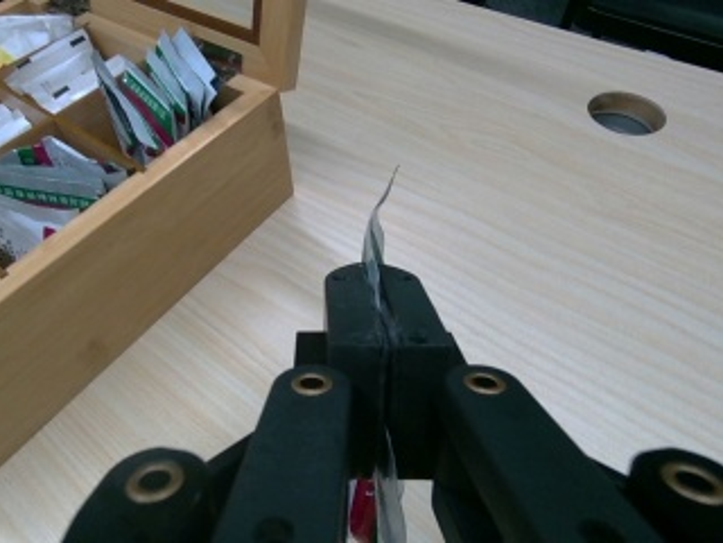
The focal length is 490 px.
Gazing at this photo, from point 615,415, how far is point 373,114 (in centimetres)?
24.2

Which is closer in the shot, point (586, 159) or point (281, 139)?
point (281, 139)

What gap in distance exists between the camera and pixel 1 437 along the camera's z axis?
0.644 ft

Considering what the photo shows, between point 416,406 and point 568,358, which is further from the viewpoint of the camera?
point 568,358

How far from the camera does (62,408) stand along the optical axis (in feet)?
0.719

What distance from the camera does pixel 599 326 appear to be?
0.252 metres

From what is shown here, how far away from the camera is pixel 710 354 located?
24.4 centimetres

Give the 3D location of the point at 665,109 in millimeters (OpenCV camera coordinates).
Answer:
(211, -113, 357)

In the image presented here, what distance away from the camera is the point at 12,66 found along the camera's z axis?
0.869 feet

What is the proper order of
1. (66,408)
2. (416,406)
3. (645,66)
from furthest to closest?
(645,66) → (66,408) → (416,406)

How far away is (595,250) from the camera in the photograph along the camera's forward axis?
0.281 metres

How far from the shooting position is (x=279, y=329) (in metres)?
0.248

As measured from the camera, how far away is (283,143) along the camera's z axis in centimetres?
27.1

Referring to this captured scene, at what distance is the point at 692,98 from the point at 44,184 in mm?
415

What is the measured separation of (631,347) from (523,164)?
0.133m

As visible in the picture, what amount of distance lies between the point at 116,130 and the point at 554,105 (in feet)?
0.956

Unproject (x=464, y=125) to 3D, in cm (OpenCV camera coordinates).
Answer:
(7.0, -10.1, 34.6)

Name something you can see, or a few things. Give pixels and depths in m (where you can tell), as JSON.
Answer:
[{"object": "box", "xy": [93, 272], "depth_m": 0.199}, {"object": "packet", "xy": [378, 231]}]
